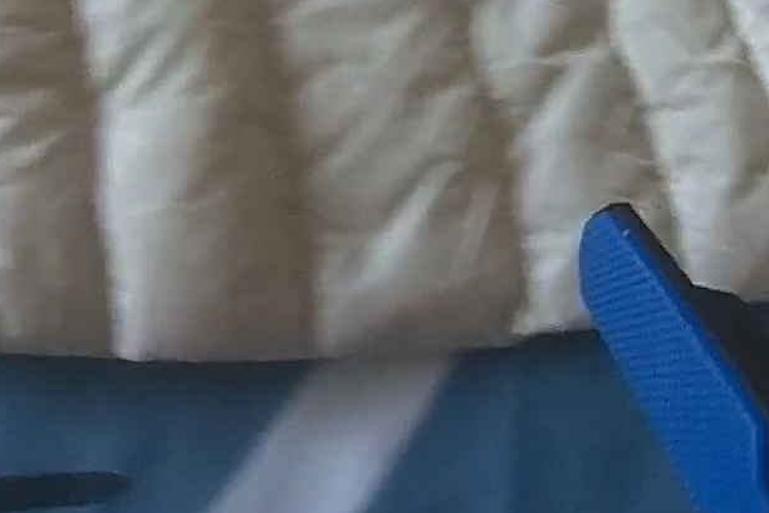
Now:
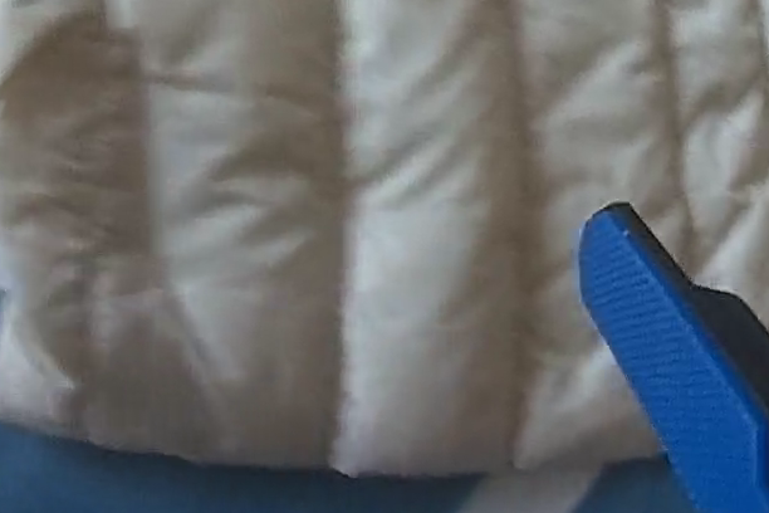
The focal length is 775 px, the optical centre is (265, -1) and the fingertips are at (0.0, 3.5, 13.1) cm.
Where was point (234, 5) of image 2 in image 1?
out of view
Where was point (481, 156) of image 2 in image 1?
[207, 49]
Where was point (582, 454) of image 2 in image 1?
[400, 337]
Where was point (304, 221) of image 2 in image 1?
[52, 126]
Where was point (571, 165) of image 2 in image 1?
[319, 51]
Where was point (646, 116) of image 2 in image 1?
out of view
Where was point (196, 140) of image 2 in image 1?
out of view
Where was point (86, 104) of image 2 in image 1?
out of view
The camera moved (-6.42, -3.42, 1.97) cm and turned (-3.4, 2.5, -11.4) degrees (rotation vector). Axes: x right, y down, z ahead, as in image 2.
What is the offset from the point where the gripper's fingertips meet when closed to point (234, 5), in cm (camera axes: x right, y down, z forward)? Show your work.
Match in image 1: out of view, so can't triangulate
Depth ≈ 14.8 cm
Right of the camera = (x − centre x) × depth ÷ focal length = (234 − 265) × 14.8 ÷ 775 = -0.6 cm
Down from the camera = (y − centre y) × depth ÷ focal length = (5 − (-1)) × 14.8 ÷ 775 = 0.1 cm
Offset = (right, down, depth) − fingertips = (-0.6, 0.1, 14.8) − (0.0, 3.5, 13.1) = (-0.6, -3.4, 1.7) cm
Between the fingers? no
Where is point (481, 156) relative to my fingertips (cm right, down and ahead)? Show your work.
Match in image 1: (207, 49)
Lens distortion: small
Without the rotation = (207, 49) rotated by (3.4, -2.5, 11.4) degrees = (169, -12)
Parallax in x = 169 − 481 = -312 px
Pixels from centre = 169 − 265 = -96 px
Depth = (focal length × move right − pixels from centre × move ahead) ÷ parallax = (775 × (-6.42) − (-96) × 1.97) ÷ (-312) = (-4975.5 − (-189.12)) ÷ (-312) = -4786.38 ÷ (-312) = 15.3 cm
Right of the camera ≈ 4.5 cm
Down from the camera ≈ 3.3 cm
Offset = (right, down, depth) − fingertips = (4.5, 3.3, 15.3) − (0.0, 3.5, 13.1) = (4.5, -0.2, 2.2) cm
Between the fingers? no
